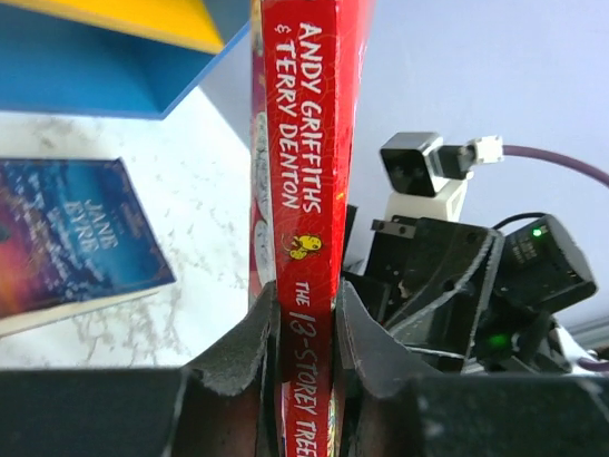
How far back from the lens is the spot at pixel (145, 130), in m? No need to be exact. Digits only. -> 0.54
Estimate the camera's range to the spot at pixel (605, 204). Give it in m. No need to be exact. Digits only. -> 0.61
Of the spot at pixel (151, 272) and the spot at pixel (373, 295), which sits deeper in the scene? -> spot at pixel (151, 272)
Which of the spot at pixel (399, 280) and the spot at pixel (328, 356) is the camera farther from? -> spot at pixel (399, 280)
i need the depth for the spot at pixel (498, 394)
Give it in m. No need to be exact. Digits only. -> 0.03
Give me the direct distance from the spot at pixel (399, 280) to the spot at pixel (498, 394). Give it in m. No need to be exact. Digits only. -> 0.29
